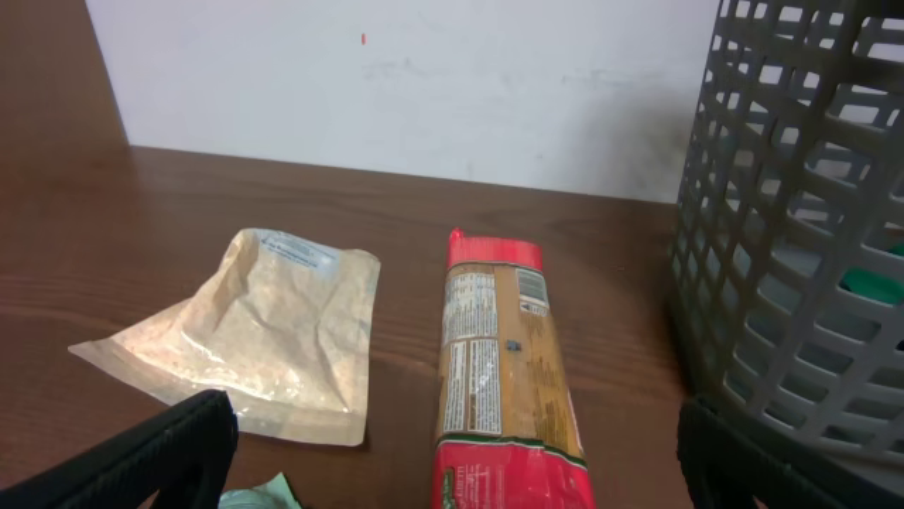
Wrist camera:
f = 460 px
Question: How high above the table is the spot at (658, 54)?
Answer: It's 177 mm up.

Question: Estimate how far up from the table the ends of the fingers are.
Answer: The drop is 168 mm.

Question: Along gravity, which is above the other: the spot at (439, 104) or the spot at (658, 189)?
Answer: It's the spot at (439, 104).

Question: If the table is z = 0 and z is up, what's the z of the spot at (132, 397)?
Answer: It's 0 mm up.

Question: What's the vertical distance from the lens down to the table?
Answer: The camera is at 247 mm.

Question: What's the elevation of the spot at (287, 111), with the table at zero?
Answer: It's 71 mm up.

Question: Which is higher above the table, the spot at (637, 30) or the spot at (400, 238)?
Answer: The spot at (637, 30) is higher.

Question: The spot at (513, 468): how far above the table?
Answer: It's 38 mm up.

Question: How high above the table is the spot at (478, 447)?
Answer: Its height is 37 mm.

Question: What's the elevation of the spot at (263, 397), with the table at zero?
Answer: It's 19 mm up.

